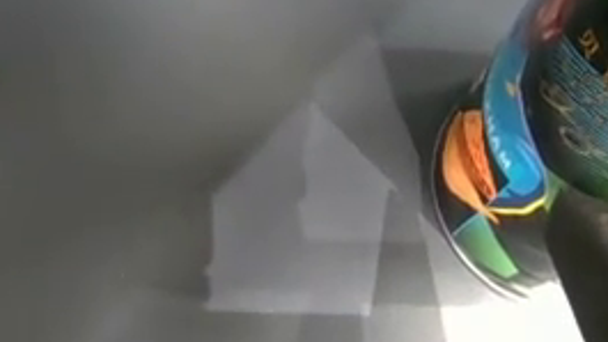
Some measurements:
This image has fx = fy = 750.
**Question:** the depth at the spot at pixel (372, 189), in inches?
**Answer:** 7.6 inches

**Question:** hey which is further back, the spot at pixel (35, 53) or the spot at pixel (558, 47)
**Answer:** the spot at pixel (35, 53)

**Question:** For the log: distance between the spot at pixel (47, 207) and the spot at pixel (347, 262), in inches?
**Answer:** 3.1 inches

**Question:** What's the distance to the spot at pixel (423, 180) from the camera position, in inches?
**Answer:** 7.6 inches

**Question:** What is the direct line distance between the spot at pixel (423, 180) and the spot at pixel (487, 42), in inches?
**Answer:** 1.5 inches

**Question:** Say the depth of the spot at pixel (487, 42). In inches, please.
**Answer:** 7.9 inches

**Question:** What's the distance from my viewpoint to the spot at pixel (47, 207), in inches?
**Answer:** 7.4 inches

